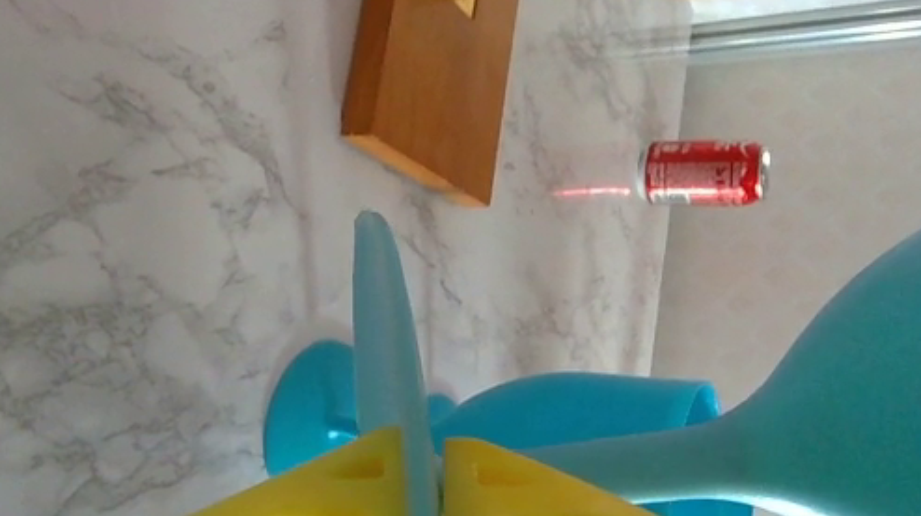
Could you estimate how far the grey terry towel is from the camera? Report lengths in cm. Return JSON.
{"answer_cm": null}

